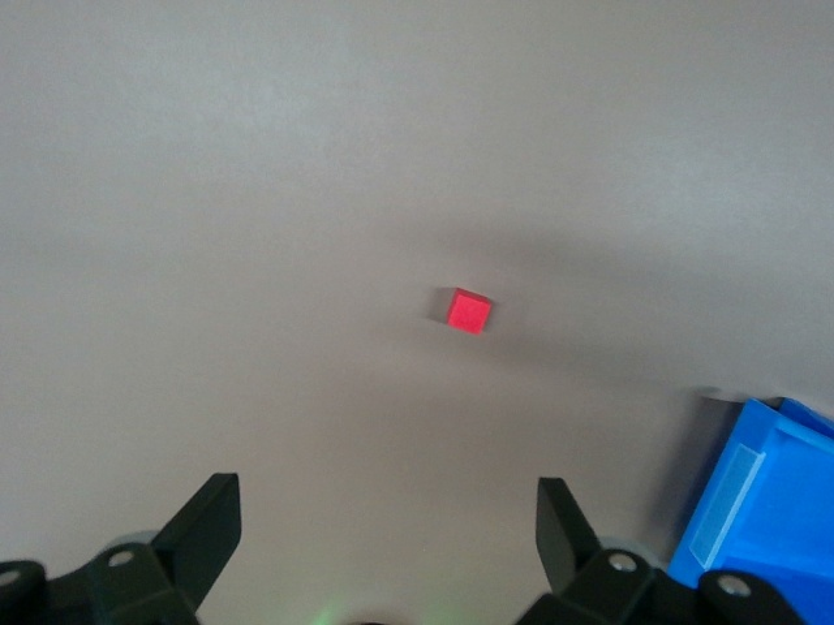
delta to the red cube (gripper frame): Right by 61 millimetres; up by 42 millimetres; forward by 364 millimetres
